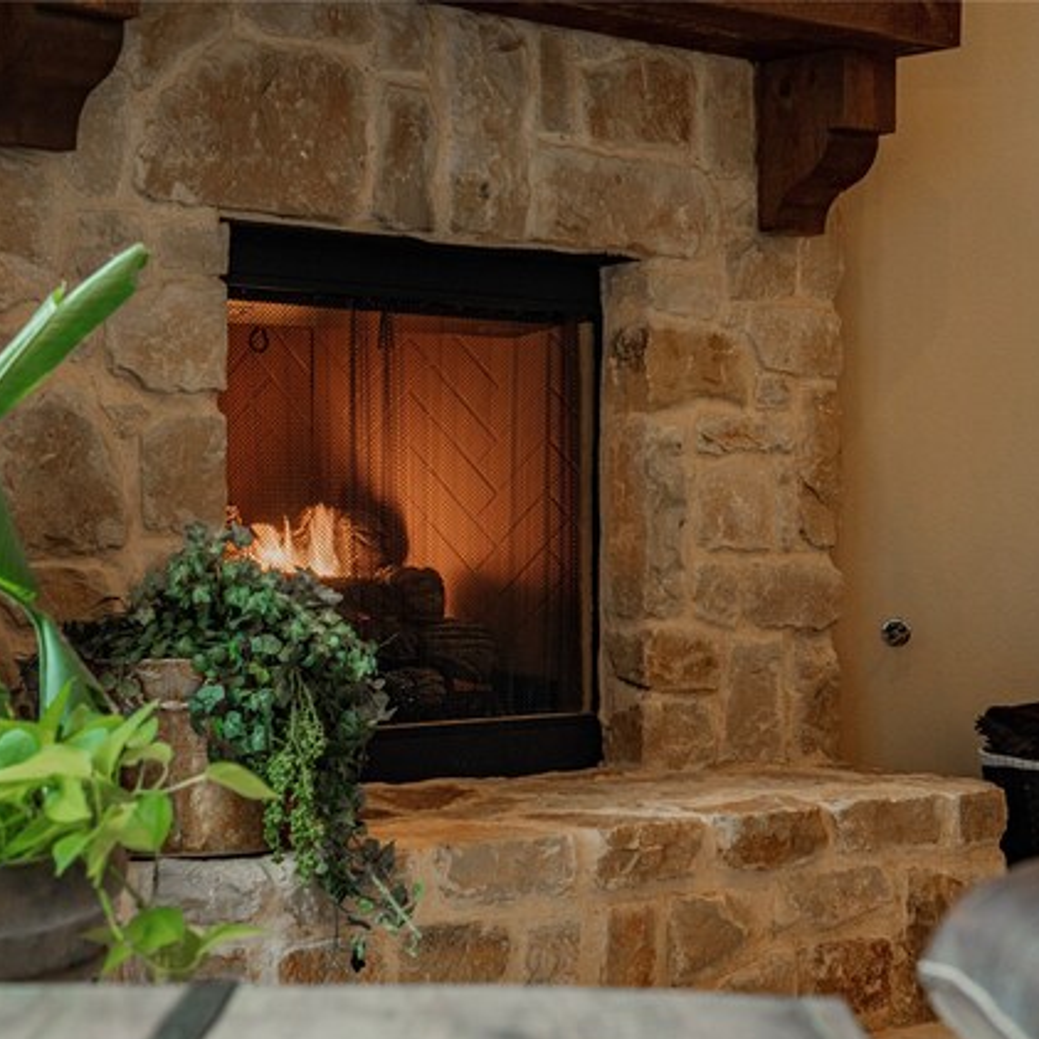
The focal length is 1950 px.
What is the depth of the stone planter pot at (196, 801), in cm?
260.7
